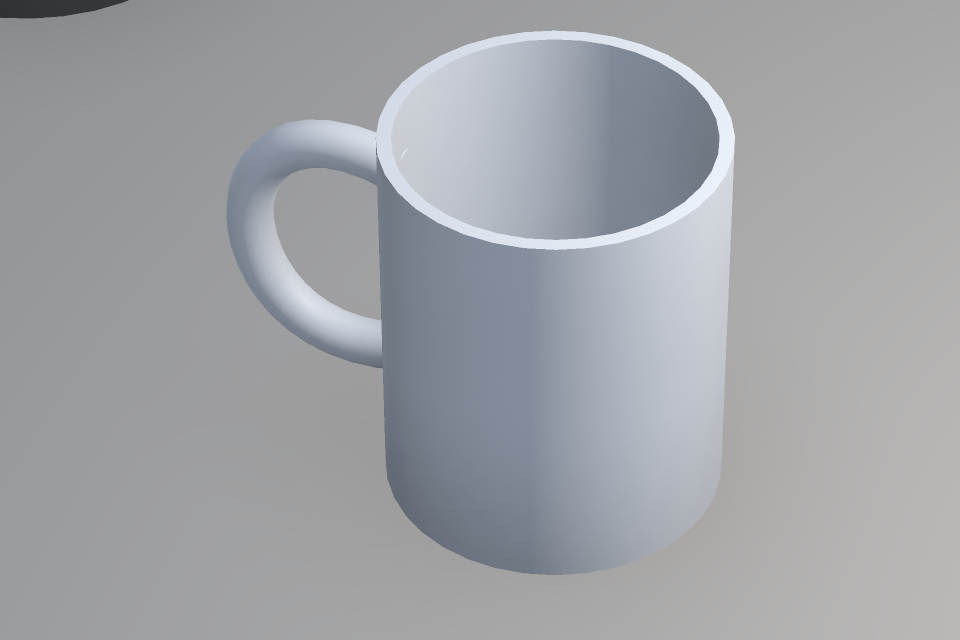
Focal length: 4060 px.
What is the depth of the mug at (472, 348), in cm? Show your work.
True span ≈ 10.6 cm
Edge pixels: (464, 557), (486, 39)
Span in pixels = √((486 − 464)² + (557 − 39)²) = 518 px
Distance = focal length × true span ÷ span in pixels = 4060 × 10.6 ÷ 518 = 83.1 cm
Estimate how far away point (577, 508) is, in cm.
81.7
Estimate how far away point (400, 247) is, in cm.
79.6
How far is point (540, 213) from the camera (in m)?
0.854
